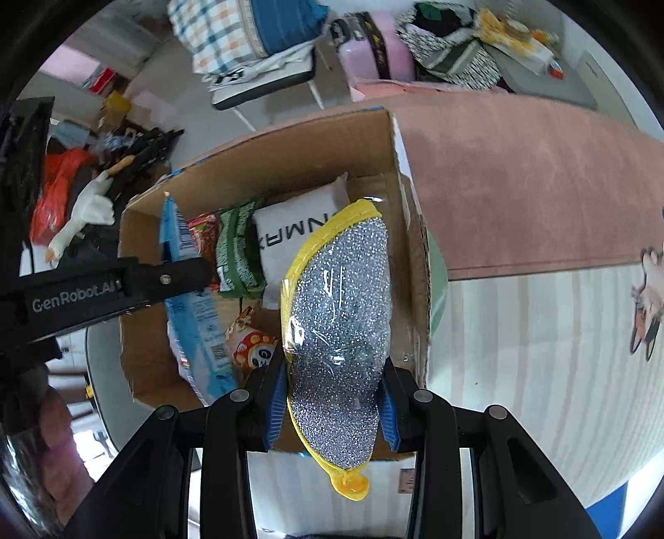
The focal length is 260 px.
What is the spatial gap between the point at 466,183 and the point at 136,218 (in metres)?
0.410

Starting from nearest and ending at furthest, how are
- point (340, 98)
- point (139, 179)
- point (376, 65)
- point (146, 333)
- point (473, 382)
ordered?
point (473, 382), point (146, 333), point (376, 65), point (340, 98), point (139, 179)

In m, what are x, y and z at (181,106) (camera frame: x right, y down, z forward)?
(-1.180, -1.394, 1.424)

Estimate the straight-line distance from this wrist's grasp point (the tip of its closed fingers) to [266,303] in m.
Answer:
0.146

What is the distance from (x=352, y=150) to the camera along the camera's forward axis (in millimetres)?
208

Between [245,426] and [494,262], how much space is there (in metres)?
0.261

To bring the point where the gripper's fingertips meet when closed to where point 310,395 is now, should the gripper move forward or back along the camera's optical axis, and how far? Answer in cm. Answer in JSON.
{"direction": "back", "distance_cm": 3.3}

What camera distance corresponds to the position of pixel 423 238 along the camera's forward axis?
14.5 centimetres

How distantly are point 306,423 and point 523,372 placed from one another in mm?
253

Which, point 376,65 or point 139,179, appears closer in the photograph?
point 376,65

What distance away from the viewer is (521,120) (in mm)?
207

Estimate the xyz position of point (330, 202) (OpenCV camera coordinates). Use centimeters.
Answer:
(0.0, -6.7, 21.2)

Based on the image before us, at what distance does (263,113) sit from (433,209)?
133.2cm

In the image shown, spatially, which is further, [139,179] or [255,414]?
[139,179]

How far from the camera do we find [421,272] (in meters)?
0.151

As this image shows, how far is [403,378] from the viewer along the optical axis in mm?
89

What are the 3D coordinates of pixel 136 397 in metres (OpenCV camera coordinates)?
(-0.245, 0.148, 0.229)

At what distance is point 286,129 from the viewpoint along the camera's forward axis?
174 mm

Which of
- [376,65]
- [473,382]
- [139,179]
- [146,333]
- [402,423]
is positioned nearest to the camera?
[402,423]

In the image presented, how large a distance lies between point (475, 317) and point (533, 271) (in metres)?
0.086

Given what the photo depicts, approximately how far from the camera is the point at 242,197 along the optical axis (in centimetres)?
28.1

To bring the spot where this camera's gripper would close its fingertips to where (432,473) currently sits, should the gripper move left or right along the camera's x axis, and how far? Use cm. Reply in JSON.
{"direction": "right", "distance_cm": 2.3}

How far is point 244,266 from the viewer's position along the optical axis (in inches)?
10.11

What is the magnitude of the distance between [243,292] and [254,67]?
83.0 centimetres

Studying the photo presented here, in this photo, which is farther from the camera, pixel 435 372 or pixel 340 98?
pixel 340 98

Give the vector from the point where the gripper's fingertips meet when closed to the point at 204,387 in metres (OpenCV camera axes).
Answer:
(-0.081, 0.031, 0.009)

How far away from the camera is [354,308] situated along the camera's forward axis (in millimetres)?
92
